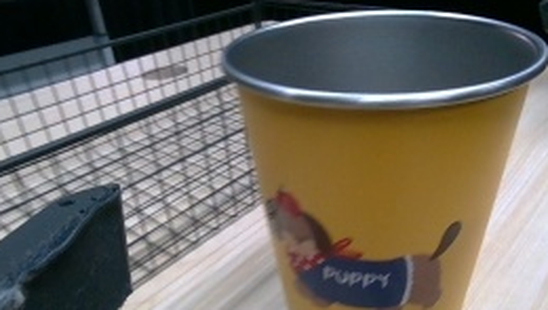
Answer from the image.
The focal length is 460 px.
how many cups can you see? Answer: there's just one cup.
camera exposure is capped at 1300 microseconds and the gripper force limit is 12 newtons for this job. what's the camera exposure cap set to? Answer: it's capped at 1300 microseconds.
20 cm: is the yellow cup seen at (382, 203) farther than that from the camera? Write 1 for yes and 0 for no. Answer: 0
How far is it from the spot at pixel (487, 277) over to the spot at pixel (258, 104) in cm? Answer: Close to 14.6 cm.
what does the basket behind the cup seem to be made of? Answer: black wire mesh
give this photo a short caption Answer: cup with a cartoon dog beside a wire basket
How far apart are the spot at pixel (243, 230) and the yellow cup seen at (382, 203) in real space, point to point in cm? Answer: Somewhere around 14.6 cm.
